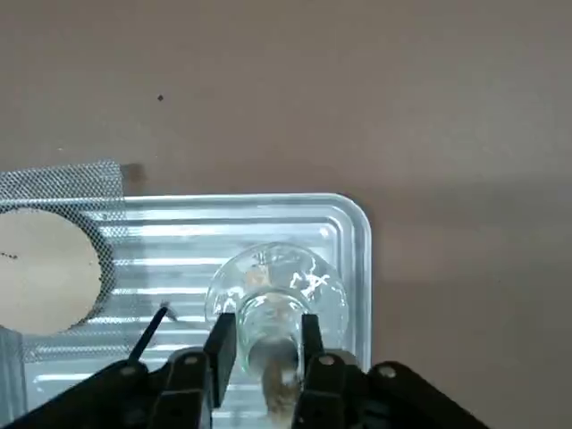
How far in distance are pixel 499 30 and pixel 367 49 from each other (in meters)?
0.083

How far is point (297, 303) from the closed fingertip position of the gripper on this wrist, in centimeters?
1.9

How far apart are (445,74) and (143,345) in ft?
0.872

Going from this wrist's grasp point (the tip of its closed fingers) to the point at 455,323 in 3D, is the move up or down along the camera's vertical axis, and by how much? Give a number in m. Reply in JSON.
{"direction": "down", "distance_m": 0.021}

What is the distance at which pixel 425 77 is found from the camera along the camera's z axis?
21.9 centimetres

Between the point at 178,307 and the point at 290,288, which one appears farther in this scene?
the point at 178,307

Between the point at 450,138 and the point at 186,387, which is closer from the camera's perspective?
the point at 186,387

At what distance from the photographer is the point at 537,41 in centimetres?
21.5

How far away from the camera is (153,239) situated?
0.229 meters

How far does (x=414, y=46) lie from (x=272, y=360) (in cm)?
20.3

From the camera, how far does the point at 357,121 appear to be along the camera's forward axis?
0.222 metres

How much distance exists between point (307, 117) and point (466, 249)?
0.137m

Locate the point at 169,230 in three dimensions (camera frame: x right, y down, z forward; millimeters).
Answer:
(-78, 7, 228)

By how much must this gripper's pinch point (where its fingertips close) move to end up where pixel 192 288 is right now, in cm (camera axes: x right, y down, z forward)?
(-5.5, -0.4, 7.7)

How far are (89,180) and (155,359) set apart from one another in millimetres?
129

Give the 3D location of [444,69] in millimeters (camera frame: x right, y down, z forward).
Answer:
(100, -95, 218)

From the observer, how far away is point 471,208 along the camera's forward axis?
22.7 centimetres

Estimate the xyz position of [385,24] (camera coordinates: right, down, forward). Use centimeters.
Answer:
(6.1, -12.2, 21.5)

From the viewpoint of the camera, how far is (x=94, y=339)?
0.237 m

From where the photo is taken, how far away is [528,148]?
0.223 metres

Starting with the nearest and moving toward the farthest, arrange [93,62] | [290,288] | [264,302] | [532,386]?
[264,302] < [290,288] < [93,62] < [532,386]

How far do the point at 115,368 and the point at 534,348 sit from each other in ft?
0.865

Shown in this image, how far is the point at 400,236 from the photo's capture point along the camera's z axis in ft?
0.754

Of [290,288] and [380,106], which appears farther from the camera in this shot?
[380,106]

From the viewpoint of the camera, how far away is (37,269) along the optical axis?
0.223m

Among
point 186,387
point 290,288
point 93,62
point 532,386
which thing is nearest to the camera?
point 186,387

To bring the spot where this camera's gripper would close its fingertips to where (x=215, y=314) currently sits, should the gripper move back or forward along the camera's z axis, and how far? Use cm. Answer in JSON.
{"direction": "forward", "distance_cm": 4.1}
